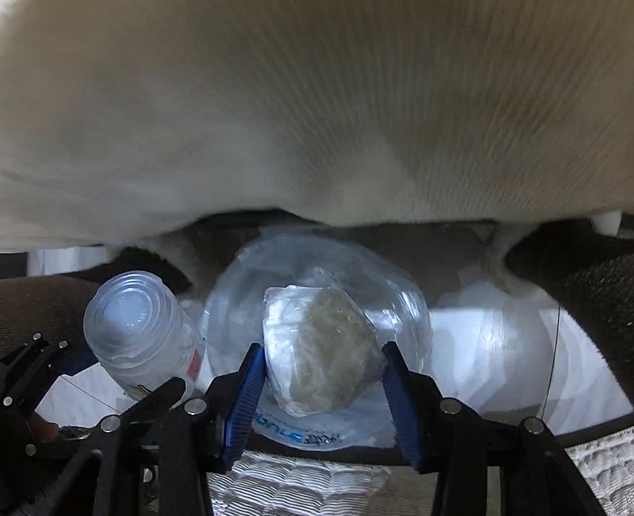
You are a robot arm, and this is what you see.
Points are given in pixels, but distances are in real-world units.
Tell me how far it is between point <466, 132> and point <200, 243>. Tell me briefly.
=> Between point <466, 132> and point <200, 243>, the distance is 15.1 inches.
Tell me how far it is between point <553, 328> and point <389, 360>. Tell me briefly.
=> Between point <553, 328> and point <389, 360>, the distance is 17.1 inches.
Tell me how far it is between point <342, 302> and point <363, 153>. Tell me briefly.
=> Between point <342, 302> and point <363, 153>, the distance is 2.6 inches.
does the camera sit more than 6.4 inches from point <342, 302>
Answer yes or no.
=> No
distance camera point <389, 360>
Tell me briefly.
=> The z-distance from the camera to point <389, 360> is 4.2 inches.
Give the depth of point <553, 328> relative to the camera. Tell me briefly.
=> In camera coordinates, point <553, 328> has a depth of 13.8 inches.
